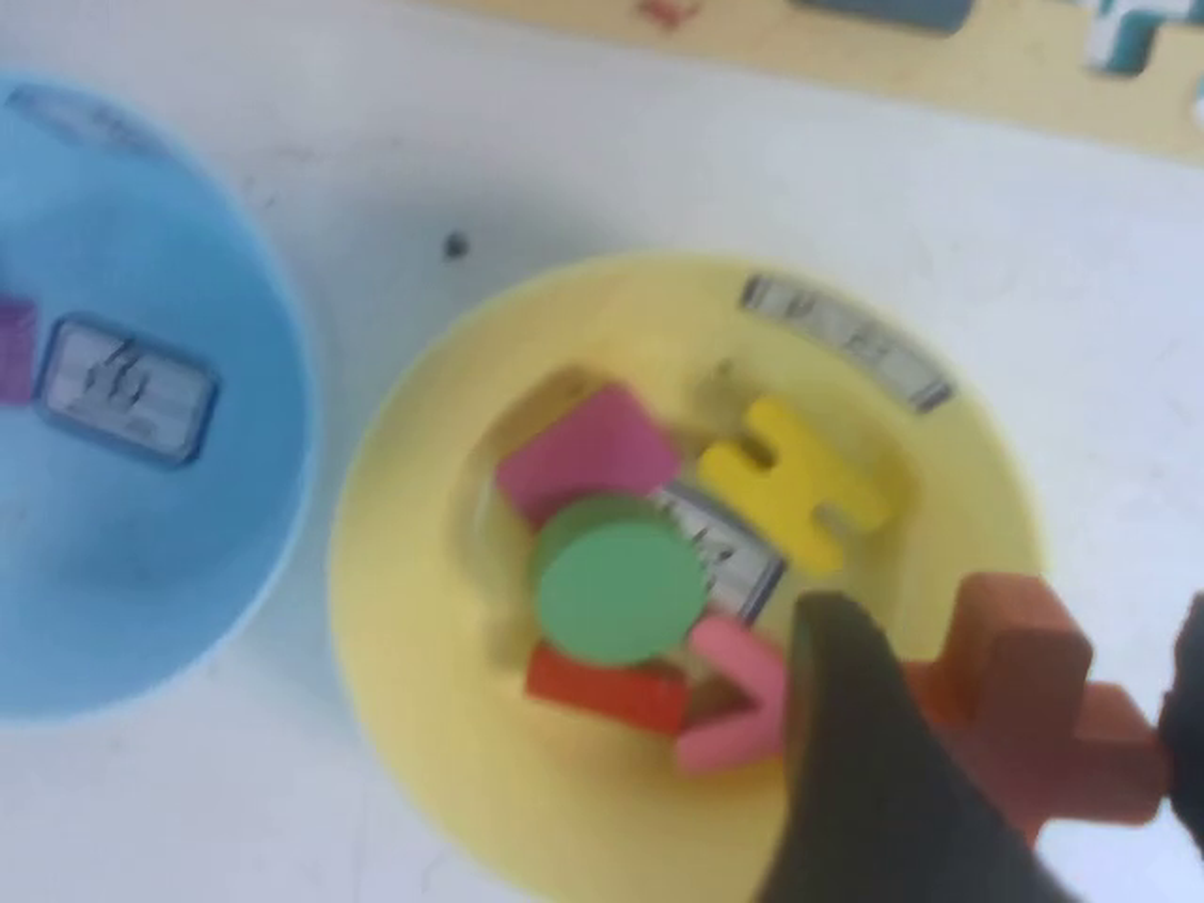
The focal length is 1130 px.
Is the green disc too wide to fit between gripper fingers opened all the way to 1.4 cm? Answer yes or no. yes
where is the green disc at (621, 582) relative to the yellow bowl at (570, 800) in camera left/right, up/down, forward/back terms? Answer in centimetres. 1 cm right, then 4 cm up, then 1 cm back
Within the camera frame, is the yellow bowl at (570, 800) situated up or down from the pink square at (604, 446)? down
